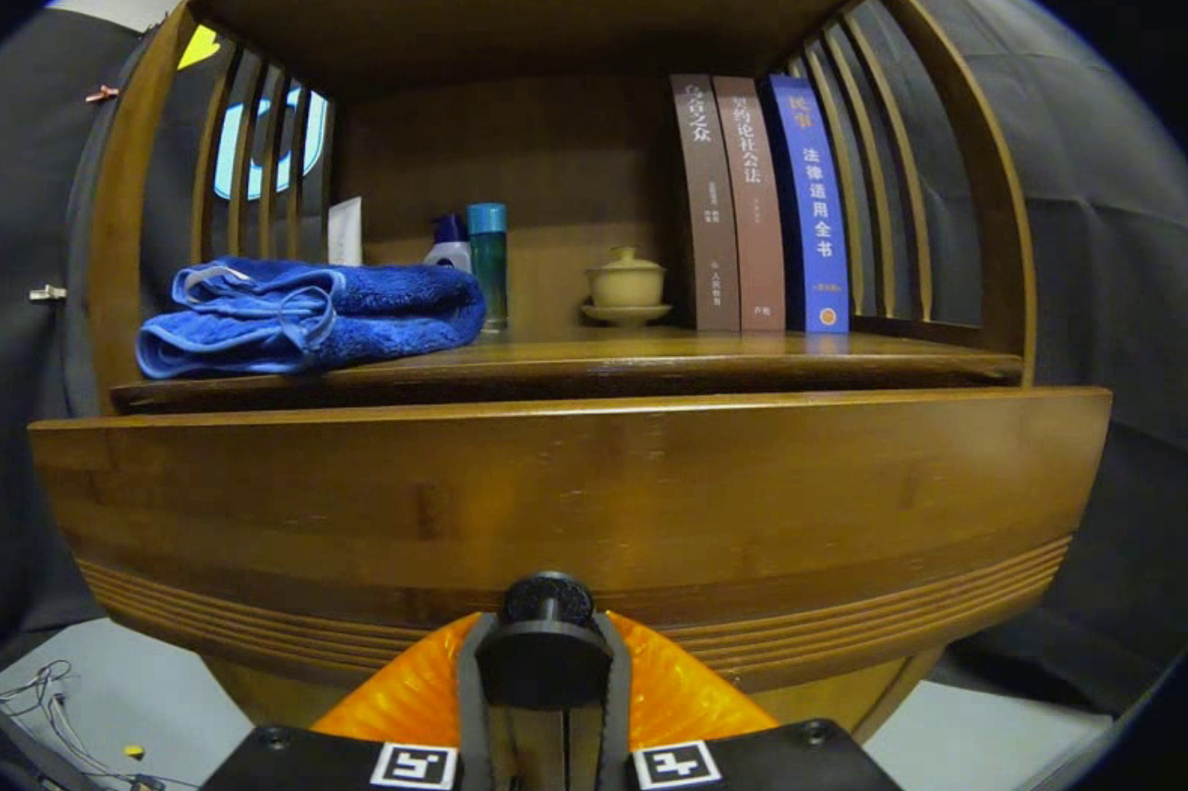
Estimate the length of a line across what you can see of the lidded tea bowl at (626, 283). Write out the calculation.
True size ≈ 7.0 cm
Edge pixels: (588, 287), (663, 287)
Apparent size = 663 − 588 = 75 px
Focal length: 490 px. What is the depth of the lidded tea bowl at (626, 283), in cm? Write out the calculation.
Distance from the camera = focal length × true size / apparent size = 490 × 7.0 / 75 = 45.7 cm
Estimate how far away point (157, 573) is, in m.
0.167
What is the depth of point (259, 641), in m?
0.166
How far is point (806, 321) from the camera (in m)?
0.347
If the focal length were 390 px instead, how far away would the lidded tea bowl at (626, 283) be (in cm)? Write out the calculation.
Distance from the camera = focal length × true size / apparent size = 390 × 7.0 / 75 = 36.4 cm
